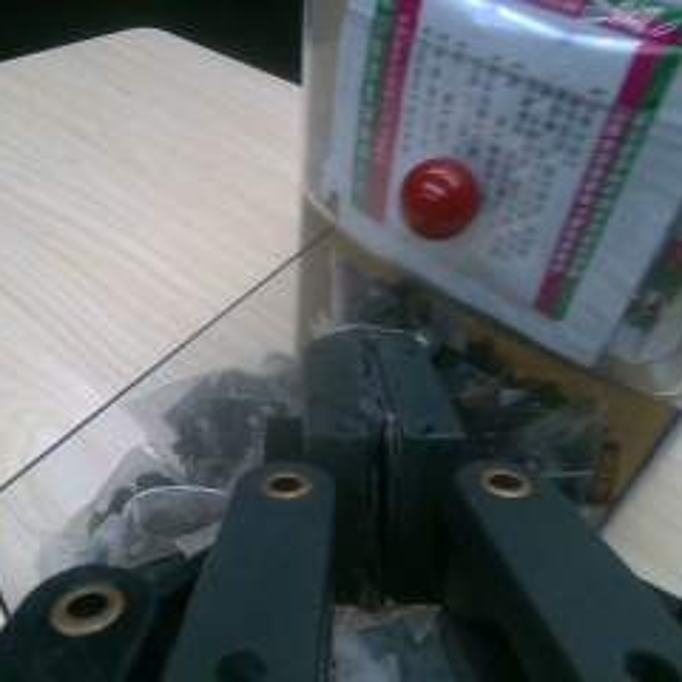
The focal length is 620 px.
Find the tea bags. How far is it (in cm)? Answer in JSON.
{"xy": [194, 419], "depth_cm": 18.7}
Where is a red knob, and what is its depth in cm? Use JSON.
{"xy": [439, 197], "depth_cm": 12.7}
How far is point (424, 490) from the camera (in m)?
0.080
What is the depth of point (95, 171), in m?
0.399
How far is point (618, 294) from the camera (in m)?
0.126
